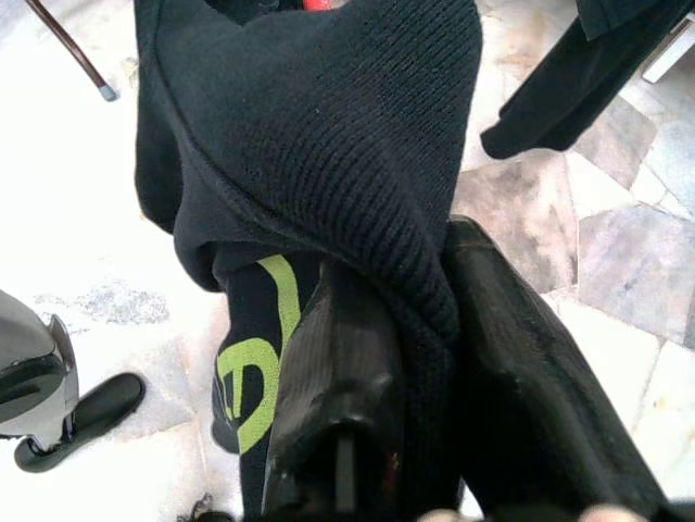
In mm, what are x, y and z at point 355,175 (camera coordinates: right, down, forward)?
(1, -11, 61)

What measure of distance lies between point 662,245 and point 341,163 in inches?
44.57

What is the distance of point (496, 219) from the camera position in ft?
3.056

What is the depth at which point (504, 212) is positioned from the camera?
0.939 metres

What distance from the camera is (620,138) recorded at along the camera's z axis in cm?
105.8

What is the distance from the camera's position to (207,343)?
75.6 centimetres

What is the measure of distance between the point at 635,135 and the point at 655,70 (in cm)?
20.9

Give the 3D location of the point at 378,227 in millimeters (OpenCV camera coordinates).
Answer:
(4, -4, 60)

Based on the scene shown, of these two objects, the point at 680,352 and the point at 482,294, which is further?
the point at 680,352

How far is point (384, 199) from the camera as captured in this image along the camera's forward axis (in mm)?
62

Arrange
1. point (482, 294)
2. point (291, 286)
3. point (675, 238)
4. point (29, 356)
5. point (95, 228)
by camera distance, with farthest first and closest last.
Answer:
point (675, 238) → point (95, 228) → point (29, 356) → point (291, 286) → point (482, 294)

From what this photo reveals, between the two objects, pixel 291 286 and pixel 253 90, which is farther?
pixel 291 286

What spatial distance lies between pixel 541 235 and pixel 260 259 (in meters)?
0.916

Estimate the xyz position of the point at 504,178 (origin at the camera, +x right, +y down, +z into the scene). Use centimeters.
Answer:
(35.1, -17.4, 97.4)

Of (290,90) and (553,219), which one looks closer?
(290,90)

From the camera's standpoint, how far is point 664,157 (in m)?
1.050

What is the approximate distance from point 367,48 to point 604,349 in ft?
3.131

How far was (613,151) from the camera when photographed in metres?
1.039

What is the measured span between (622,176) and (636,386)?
477 millimetres

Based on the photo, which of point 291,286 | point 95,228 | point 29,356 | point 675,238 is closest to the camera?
point 291,286

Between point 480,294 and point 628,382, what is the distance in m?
0.962

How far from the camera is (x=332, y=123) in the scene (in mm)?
65

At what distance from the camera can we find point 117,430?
2.256ft
